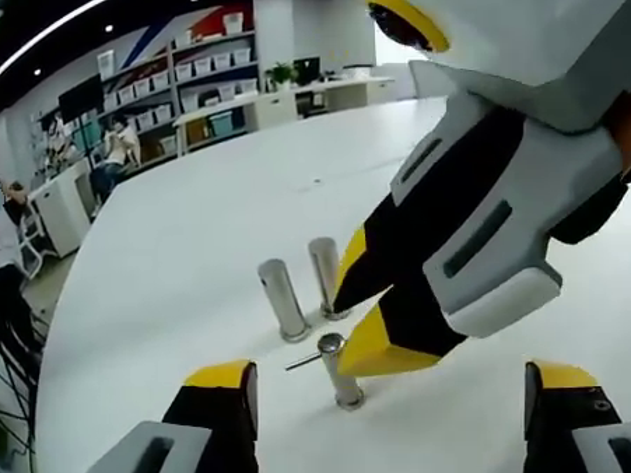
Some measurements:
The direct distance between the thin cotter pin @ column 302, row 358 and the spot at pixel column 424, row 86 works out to 138.0 centimetres.
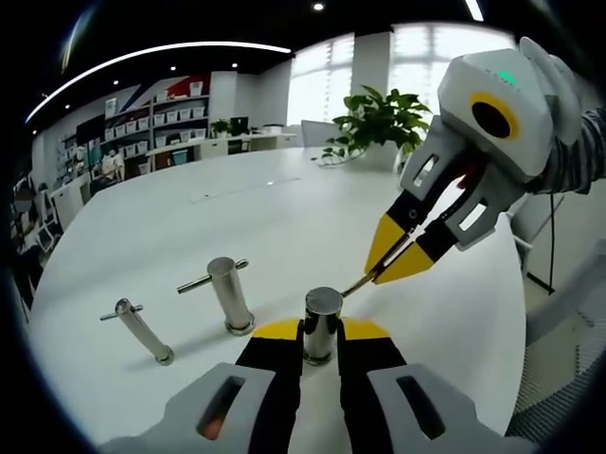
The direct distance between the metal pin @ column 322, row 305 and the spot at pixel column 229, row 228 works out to 23.5 centimetres.
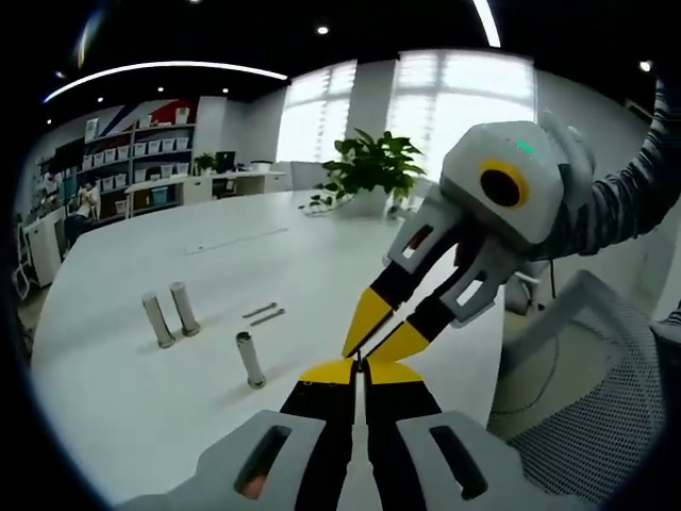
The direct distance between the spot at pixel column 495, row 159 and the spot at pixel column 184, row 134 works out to 515.8 centimetres.
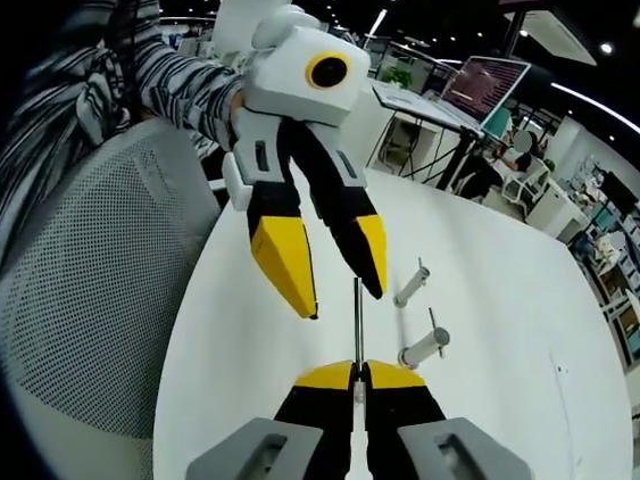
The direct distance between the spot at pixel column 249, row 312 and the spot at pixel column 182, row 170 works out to 19.8 centimetres.
